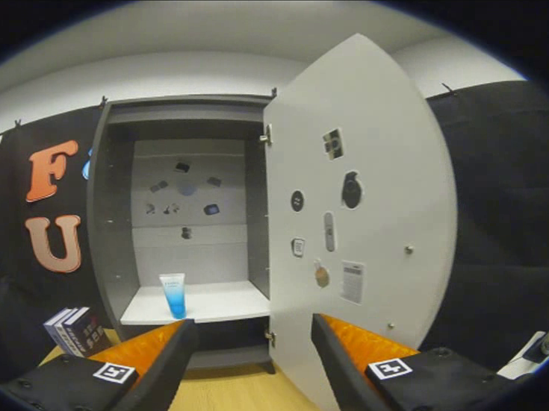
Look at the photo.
Query: What is the distance between the camera and the grey cabinet near (109, 206)? Tell me briefly.
Result: The grey cabinet near (109, 206) sits about 456 millimeters away.
Query: depth from camera for the wooden tabletop near (233, 407)
Tell me briefly.
Result: 393 millimeters from the camera.
Query: Nearer to camera: the point at (104, 213), or the point at (193, 98)? Tell me briefly.
Result: I'd say the point at (104, 213).
Query: Please compare the point at (219, 403) and the point at (189, 251) and say which is nearer to the camera. Tell me briefly.
Result: The point at (219, 403) is nearer the lens.
Query: Report the depth value at the point at (289, 127). Tell me briefly.
Result: Around 438 millimeters.
Query: Can you tell how far the point at (251, 303) is from the camera? Tell me briefly.
Result: It's roughly 566 millimeters from the lens.
Query: I'd like the distance from the camera to the point at (118, 177). Tell me briefly.
Result: Maybe 527 millimeters.
